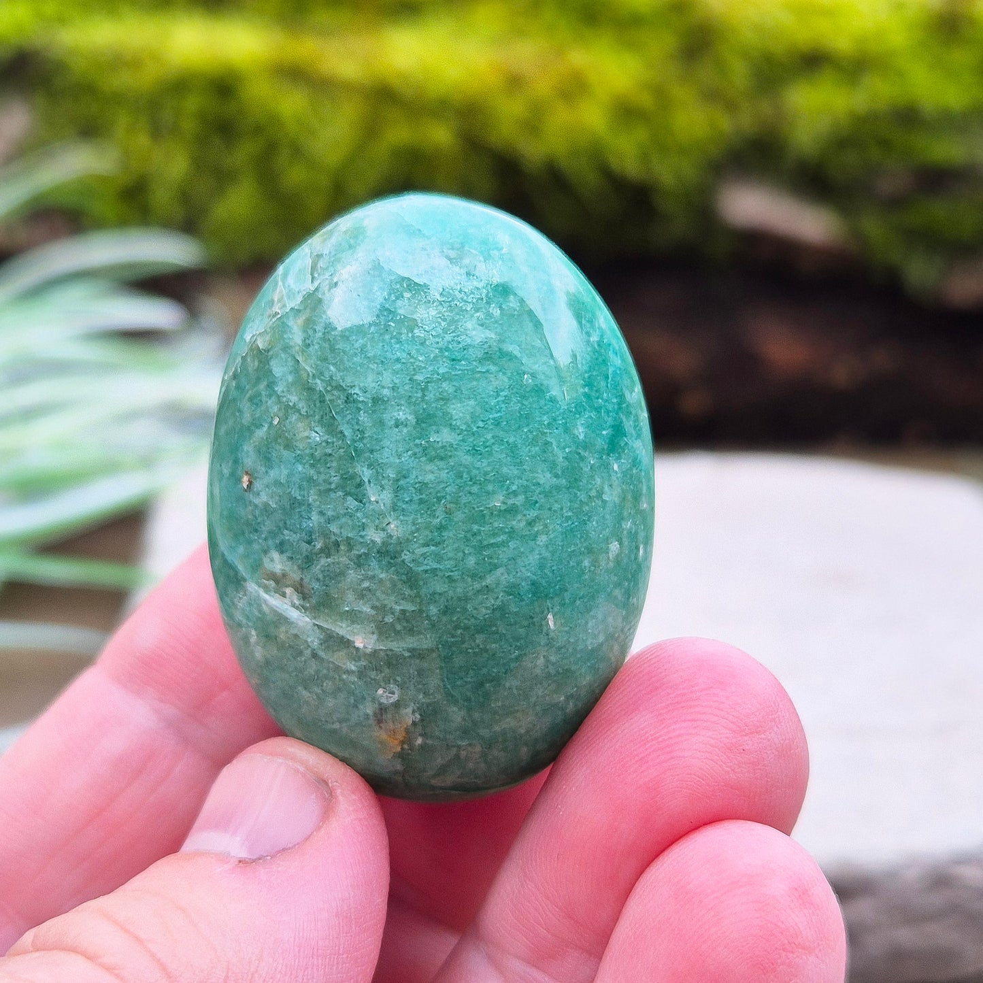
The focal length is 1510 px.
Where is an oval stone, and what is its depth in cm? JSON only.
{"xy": [430, 494], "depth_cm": 12.4}
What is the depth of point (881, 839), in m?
0.181
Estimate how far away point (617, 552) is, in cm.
13.1
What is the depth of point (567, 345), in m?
0.129
